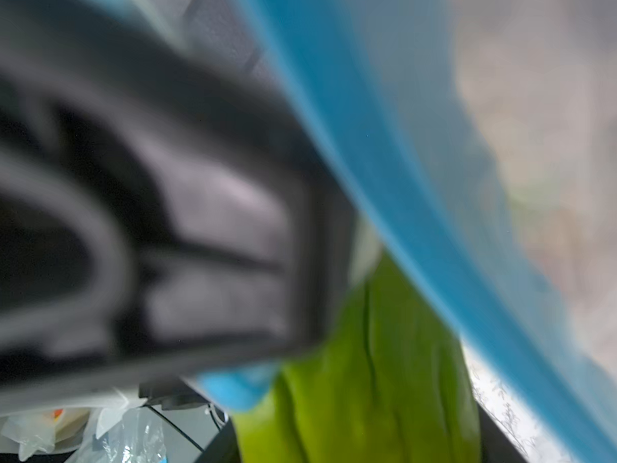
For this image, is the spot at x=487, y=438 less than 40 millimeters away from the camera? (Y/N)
N
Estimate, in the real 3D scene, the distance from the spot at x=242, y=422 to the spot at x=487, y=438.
around 6 centimeters
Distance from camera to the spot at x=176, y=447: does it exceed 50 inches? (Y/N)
N
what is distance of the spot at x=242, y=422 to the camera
around 8 centimeters
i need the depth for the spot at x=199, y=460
around 8 centimeters
